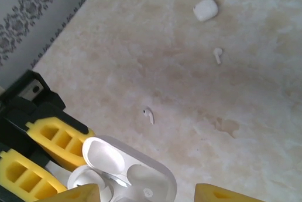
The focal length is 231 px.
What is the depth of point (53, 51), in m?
0.631
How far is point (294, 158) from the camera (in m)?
0.337
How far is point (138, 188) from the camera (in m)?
0.130
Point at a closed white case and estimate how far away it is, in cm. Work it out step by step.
Position in the image: (204, 9)
Edges: (195, 15), (216, 4)
Apparent size = sqrt((216 - 195)^2 + (15 - 4)^2) = 24 px
Actual size: about 4.6 cm
Distance = focal length * actual size / apparent size = 231 * 4.6 / 24 = 44.3 cm
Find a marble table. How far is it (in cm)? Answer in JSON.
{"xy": [251, 99], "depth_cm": 38.9}
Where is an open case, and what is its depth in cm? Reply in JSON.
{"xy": [134, 178], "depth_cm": 13.0}
